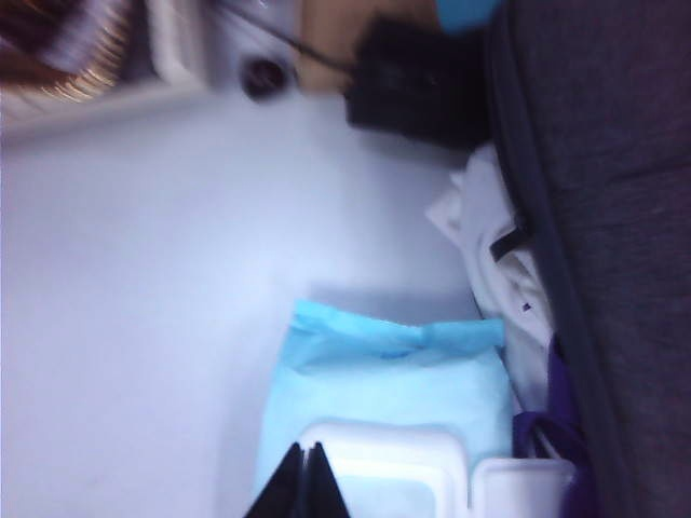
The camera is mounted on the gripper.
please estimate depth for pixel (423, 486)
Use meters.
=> 0.221 m
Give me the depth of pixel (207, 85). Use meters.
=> 0.319 m
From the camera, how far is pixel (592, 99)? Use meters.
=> 0.213 m
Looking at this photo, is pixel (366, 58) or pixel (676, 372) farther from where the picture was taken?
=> pixel (366, 58)
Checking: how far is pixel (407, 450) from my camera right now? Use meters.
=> 0.224 m
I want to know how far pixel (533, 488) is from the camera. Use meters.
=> 0.227 m
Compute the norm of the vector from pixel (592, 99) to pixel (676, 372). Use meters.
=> 0.117 m
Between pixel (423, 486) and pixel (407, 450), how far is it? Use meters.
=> 0.016 m
